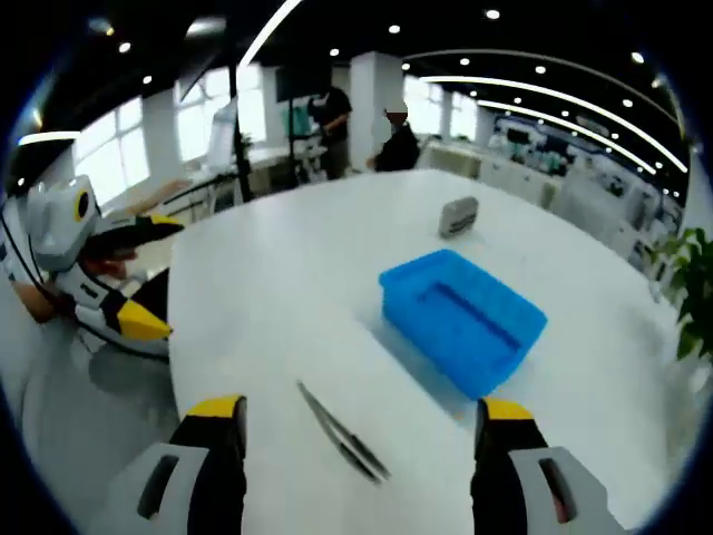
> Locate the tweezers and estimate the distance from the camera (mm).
[339, 431], 174 millimetres
